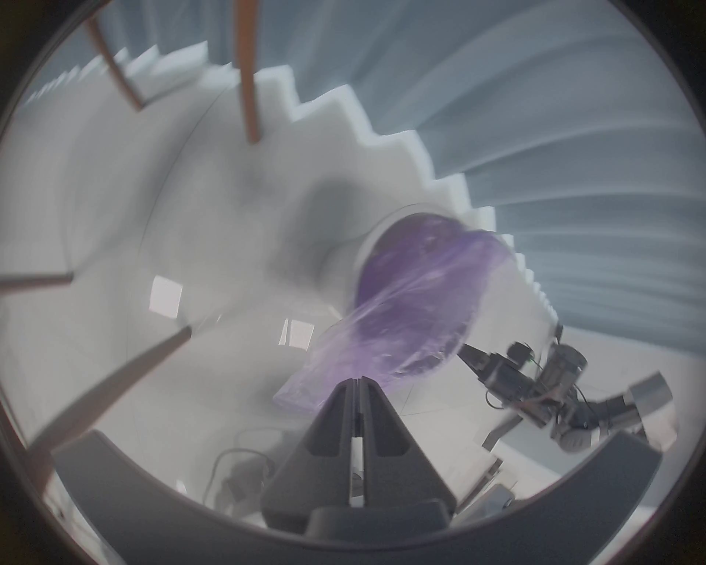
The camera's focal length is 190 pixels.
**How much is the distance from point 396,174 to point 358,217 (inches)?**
7

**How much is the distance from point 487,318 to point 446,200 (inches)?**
21

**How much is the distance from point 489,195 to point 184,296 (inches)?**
32

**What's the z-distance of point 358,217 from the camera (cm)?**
43

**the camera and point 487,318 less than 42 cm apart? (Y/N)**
N

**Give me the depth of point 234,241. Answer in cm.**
33

